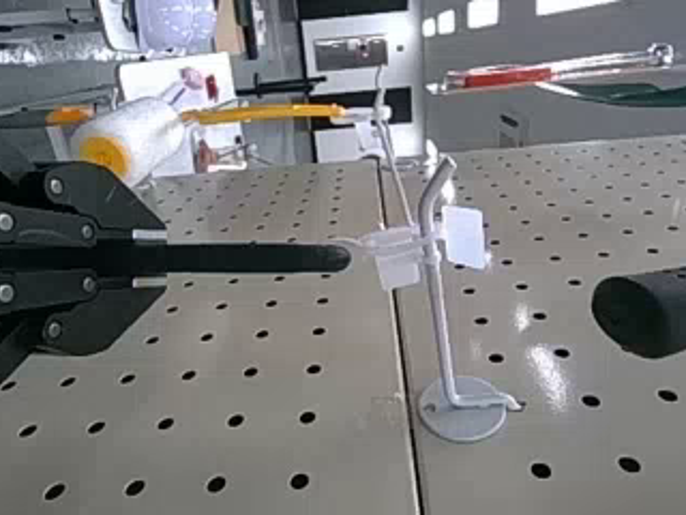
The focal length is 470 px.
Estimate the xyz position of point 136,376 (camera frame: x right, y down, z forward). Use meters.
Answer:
(-0.098, 0.056, 0.221)

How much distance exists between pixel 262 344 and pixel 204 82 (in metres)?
1.992

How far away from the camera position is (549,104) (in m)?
2.702

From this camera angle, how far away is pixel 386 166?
19.30 inches

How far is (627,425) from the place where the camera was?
0.548 feet

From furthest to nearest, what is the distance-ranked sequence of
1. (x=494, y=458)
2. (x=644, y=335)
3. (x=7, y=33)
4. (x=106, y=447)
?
(x=7, y=33) > (x=106, y=447) > (x=494, y=458) > (x=644, y=335)

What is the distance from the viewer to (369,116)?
300 mm

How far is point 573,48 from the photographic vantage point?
2381 mm

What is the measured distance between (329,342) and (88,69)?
2663mm

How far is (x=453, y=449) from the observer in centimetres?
16.7

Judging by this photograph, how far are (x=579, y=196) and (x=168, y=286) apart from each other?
317mm

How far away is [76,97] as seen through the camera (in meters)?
2.082

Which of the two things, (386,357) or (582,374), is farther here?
(386,357)

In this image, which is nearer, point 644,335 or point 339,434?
point 644,335

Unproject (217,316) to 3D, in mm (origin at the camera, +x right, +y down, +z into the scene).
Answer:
(-70, 33, 261)

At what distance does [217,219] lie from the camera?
0.402m
